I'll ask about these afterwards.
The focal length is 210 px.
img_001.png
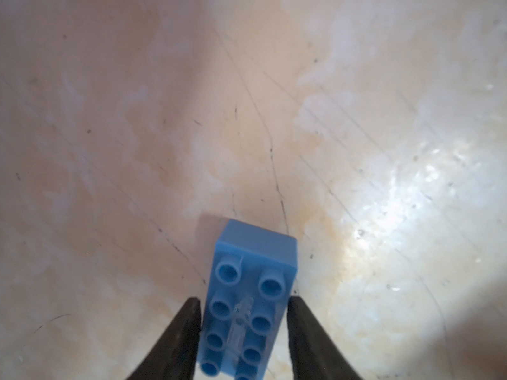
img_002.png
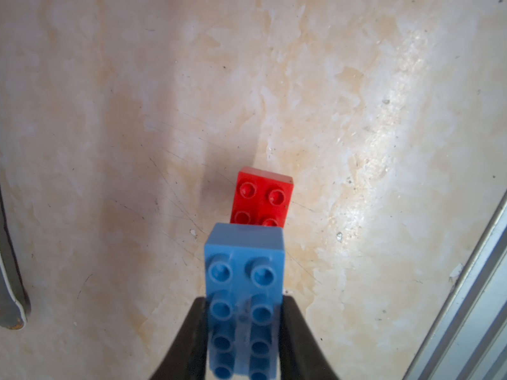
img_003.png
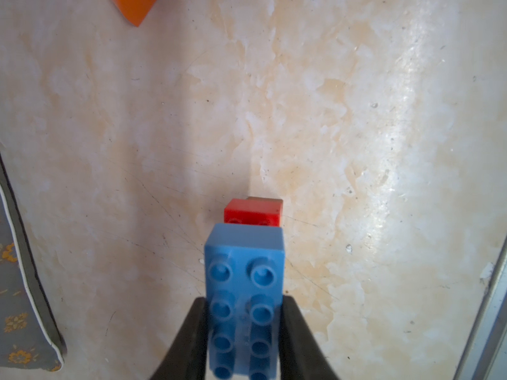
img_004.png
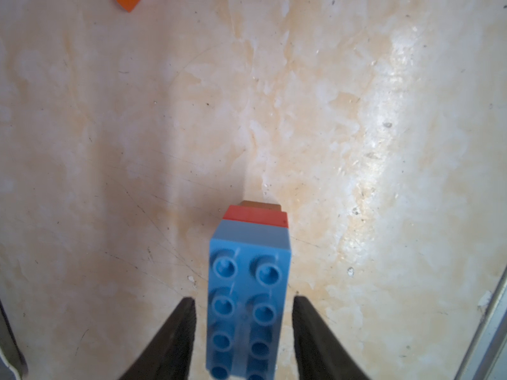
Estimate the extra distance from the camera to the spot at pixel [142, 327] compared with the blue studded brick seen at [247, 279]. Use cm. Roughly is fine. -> About 14cm.
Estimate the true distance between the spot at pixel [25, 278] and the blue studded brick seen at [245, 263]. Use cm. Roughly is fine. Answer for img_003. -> About 33cm apart.
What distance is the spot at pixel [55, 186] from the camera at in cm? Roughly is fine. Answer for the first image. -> 11cm from the camera.
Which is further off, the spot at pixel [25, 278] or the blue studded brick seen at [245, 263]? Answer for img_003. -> The spot at pixel [25, 278] is the more distant one.
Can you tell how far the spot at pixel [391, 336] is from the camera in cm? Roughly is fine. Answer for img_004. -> Somewhere near 20cm.
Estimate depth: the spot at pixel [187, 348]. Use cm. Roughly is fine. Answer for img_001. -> 8cm or so.
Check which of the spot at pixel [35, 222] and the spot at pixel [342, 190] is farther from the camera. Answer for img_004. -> The spot at pixel [35, 222] sits farther back.
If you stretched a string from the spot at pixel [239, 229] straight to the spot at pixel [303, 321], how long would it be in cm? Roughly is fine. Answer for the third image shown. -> Around 4cm, point to point.
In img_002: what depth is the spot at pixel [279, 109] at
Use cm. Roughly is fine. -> Around 18cm.
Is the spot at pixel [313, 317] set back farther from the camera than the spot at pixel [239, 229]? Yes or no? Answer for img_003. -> Yes.
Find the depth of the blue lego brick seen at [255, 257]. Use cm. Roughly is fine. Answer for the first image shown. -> Around 8cm.
